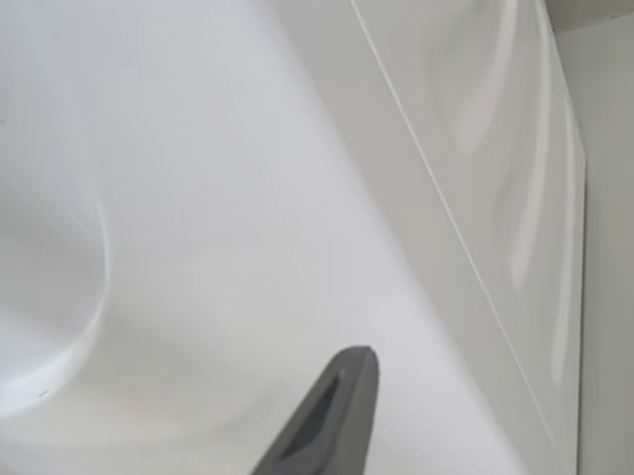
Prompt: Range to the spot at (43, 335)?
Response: approximately 0.348 meters

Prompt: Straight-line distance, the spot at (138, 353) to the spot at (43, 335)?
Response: approximately 0.063 meters

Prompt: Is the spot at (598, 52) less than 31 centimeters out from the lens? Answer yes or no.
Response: no

